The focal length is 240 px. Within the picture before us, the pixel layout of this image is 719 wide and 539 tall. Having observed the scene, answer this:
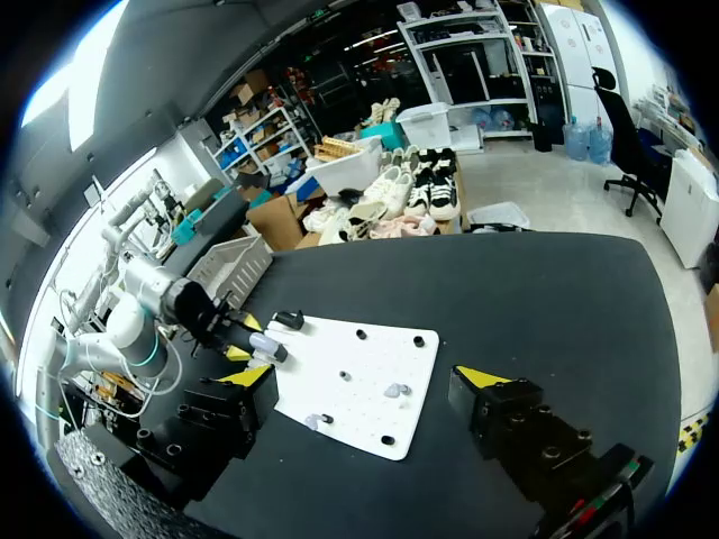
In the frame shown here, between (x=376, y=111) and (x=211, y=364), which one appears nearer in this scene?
(x=211, y=364)

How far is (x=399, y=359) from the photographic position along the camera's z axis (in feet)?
0.89

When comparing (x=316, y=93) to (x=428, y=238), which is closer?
(x=428, y=238)

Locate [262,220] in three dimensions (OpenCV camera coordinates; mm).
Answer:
(-784, -471, 1660)

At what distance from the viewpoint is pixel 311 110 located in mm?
2848

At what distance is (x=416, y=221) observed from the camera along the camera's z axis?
2.442ft

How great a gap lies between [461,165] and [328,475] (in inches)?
103.13

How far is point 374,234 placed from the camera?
77.2 cm

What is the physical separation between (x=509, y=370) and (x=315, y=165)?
4.521 ft

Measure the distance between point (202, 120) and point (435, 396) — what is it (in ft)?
20.08

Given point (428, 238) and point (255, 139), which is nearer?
point (428, 238)

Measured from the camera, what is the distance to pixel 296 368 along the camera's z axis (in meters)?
0.32

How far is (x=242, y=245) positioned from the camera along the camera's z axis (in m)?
0.62

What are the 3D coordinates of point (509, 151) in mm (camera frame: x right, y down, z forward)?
(1619, -1466, 1989)

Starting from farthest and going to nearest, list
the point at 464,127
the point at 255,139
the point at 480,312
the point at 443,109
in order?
the point at 255,139 → the point at 464,127 → the point at 443,109 → the point at 480,312

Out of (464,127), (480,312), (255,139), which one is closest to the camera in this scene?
(480,312)

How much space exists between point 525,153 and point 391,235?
236.2 cm

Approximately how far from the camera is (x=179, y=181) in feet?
10.93

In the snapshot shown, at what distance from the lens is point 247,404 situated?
70 mm

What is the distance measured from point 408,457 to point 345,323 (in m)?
0.20

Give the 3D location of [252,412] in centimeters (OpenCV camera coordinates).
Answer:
(-4.2, 4.9, 7.2)

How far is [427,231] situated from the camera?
2.232 feet

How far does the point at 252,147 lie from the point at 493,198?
385.3 cm
